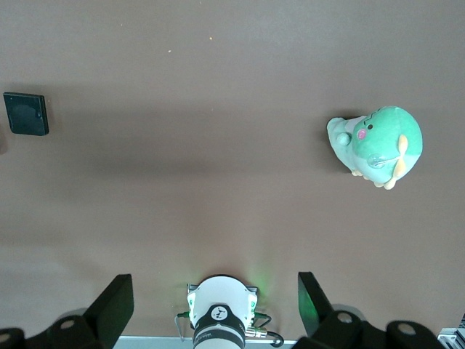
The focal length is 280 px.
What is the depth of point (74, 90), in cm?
57.1
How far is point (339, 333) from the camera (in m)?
0.10
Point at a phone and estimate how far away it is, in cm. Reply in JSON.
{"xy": [26, 114], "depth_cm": 57.3}
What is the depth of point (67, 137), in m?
0.61
